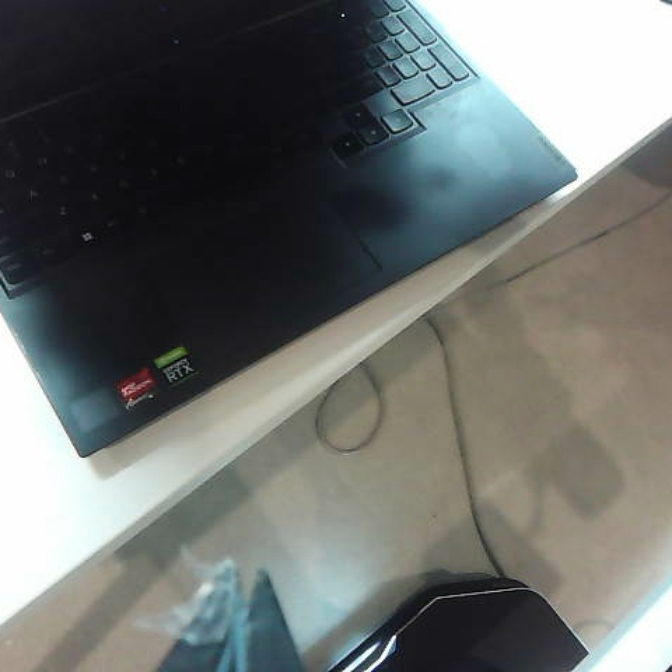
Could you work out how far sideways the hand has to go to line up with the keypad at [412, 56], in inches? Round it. Right 3 in
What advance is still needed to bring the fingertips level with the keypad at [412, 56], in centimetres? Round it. 43 cm
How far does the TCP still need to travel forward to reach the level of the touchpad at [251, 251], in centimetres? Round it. 29 cm
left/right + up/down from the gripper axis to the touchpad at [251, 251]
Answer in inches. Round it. Left 1 in; down 2 in
